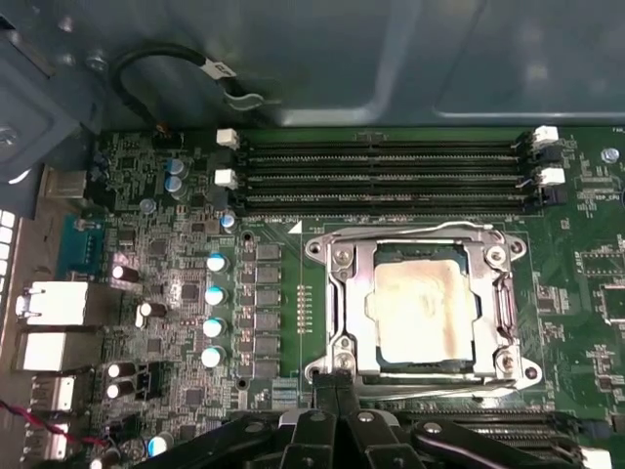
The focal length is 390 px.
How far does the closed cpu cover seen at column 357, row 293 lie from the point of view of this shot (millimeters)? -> 170 millimeters
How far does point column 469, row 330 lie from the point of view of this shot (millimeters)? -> 166 millimeters
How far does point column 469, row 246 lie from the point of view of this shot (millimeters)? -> 175 millimeters
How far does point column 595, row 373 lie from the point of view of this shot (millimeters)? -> 168 millimeters
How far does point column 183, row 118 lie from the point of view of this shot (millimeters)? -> 190 millimeters
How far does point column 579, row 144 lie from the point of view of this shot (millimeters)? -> 192 millimeters
